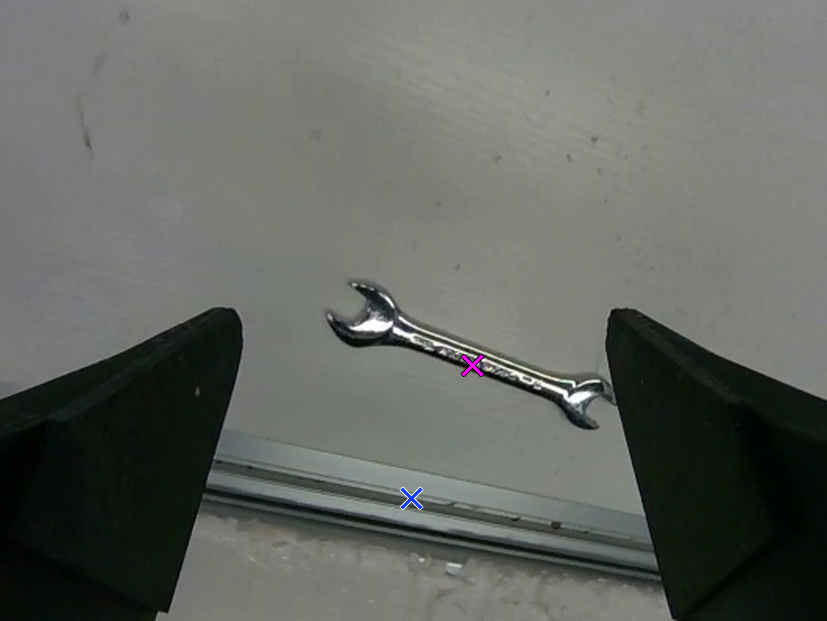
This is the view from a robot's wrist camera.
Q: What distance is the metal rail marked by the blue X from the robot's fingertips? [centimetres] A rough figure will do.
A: Approx. 20 centimeters.
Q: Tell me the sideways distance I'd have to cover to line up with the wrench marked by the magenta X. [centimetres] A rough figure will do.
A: 2 centimeters right.
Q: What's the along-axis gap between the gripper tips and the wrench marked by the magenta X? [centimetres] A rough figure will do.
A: Approx. 7 centimeters.
